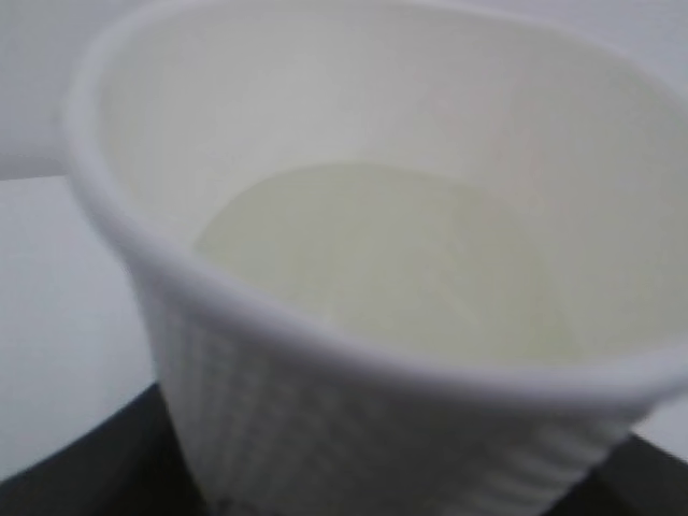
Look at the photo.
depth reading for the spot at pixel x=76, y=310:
21.8 cm
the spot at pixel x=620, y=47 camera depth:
40.4 cm
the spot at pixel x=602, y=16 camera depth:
38.3 cm
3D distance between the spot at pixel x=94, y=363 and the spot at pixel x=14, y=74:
18.4 cm
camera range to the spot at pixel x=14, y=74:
28.8 cm
